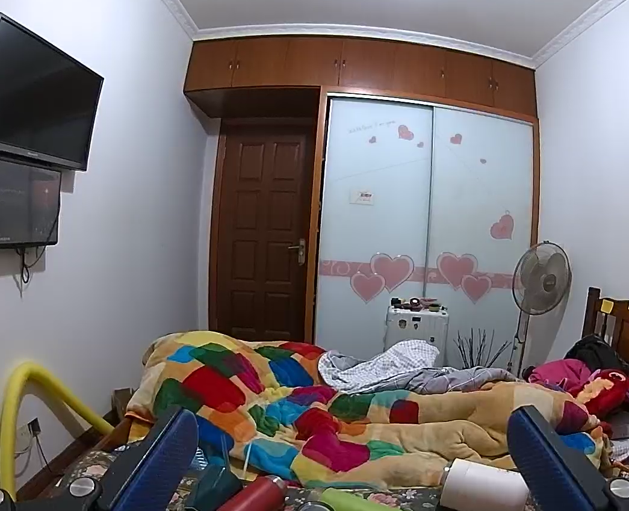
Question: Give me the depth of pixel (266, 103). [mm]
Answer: 2658 millimetres, roughly.

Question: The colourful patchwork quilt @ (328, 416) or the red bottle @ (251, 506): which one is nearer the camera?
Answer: The red bottle is closer.

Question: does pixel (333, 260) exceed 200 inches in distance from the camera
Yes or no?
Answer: no

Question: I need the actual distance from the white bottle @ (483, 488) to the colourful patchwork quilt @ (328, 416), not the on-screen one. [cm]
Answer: About 51.4 centimetres apart.

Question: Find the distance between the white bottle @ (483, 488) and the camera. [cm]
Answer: 41.8 centimetres, roughly.

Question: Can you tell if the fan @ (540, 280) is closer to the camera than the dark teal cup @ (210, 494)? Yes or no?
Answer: no

